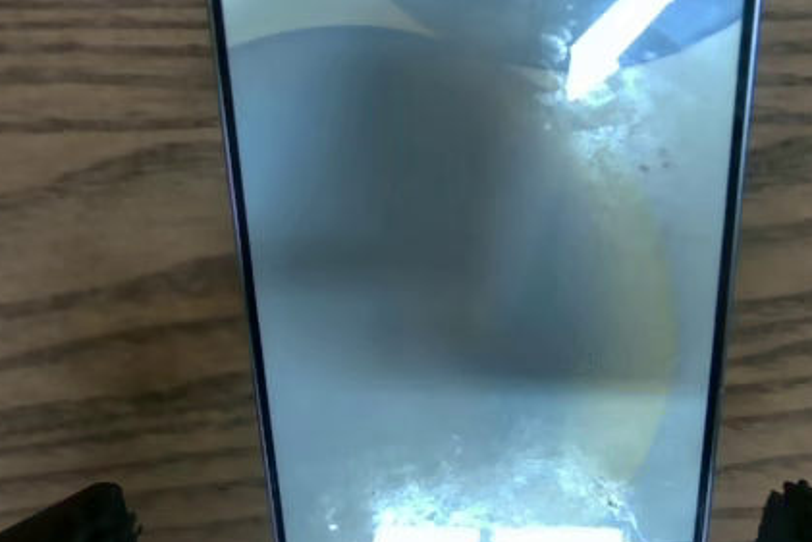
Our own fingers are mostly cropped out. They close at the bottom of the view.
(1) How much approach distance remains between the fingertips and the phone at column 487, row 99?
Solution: The fingertips would come level with the phone at column 487, row 99 after a forward move of 0.028 metres.
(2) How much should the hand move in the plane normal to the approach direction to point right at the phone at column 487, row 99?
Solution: The sideways and vertical offset from the gripper's axis to the phone at column 487, row 99 is 0.009 metres to the right and 0.058 metres up.
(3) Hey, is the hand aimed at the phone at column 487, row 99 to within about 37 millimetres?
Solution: Nope
